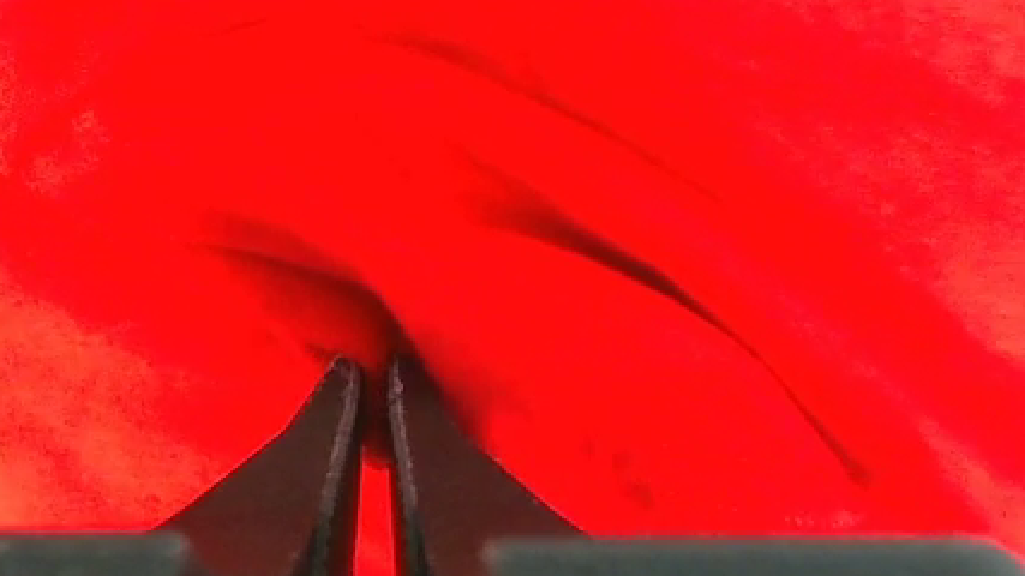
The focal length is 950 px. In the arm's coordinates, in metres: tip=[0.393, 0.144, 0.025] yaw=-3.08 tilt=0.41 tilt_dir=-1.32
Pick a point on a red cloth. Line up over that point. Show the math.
Red cloth: pixel (406, 99)
Spot straight below the gripper: (377, 350)
Error right in the image ≈ 0.005 m
Error up in the image ≈ 0.044 m
Image right, in the arm's axes = (cos(yaw), sin(yaw)) = (cos(-3.08), sin(-3.08)) = (-0.998, -0.062)
Image up, in the arm's axes = (-sin(yaw), cos(yaw)) = (0.062, -0.998)
Move = error right × image right + error up × image up = 0.005 × (-0.998, -0.062) + 0.044 × (0.062, -0.998) = (-0.002, -0.044) m
Target = tip + move = (0.393, 0.144) + (-0.002, -0.044) = (0.391, 0.100) m
Length of the move = √((-0.002)² + (-0.044)²) = 0.044 m
Already lined up (within 0.02 m)? 0.044 ≥ 0.02, so no
